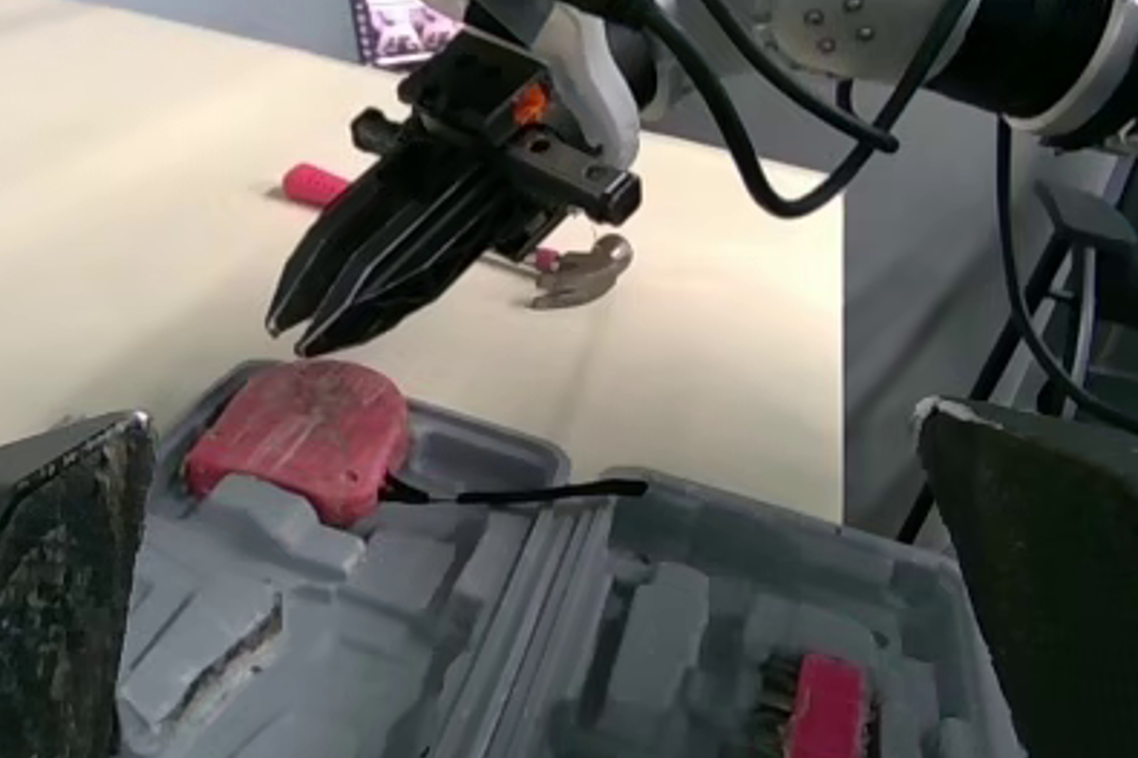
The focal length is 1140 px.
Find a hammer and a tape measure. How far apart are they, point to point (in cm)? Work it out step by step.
Hammer: pixel (580, 266), depth: about 51.4 cm
Tape measure: pixel (295, 439), depth: about 34.0 cm
Offset across the image: about 12.3 cm
Depth offset = 51.4 - 34.0 = 17.4 cm
Straight-line distance = sqrt(offset across the image^2 + depth offset^2) = sqrt(12.3^2 + 17.4^2) = 21.3 cm
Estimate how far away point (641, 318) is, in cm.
50.0
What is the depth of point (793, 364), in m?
0.481
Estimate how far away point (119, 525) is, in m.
0.094
